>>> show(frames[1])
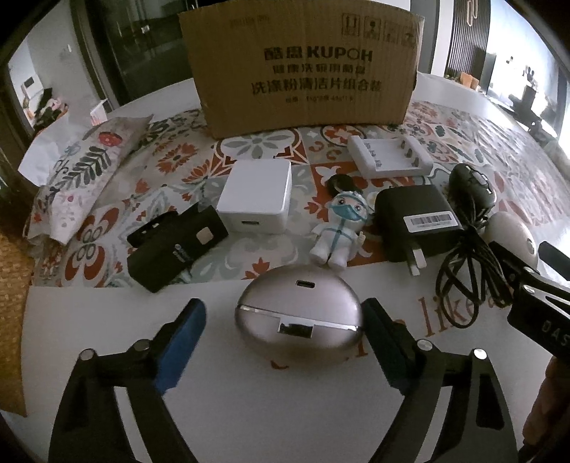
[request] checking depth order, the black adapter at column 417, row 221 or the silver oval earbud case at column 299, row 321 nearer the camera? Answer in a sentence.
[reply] Of the black adapter at column 417, row 221 and the silver oval earbud case at column 299, row 321, the one in front from the camera's view is the silver oval earbud case.
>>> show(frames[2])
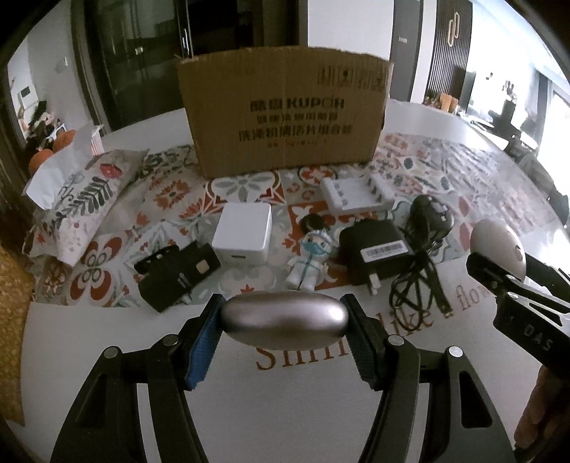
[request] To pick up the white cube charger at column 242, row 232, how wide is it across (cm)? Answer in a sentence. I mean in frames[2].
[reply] A grasp on the white cube charger at column 242, row 232 requires a jaw opening of about 4.6 centimeters.
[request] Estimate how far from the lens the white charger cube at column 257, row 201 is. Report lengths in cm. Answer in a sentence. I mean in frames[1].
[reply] Relative to the camera, the white charger cube at column 257, row 201 sits at a depth of 13.3 centimeters.
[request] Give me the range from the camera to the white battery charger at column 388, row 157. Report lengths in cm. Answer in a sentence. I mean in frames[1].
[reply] The depth of the white battery charger at column 388, row 157 is 16.9 centimeters.
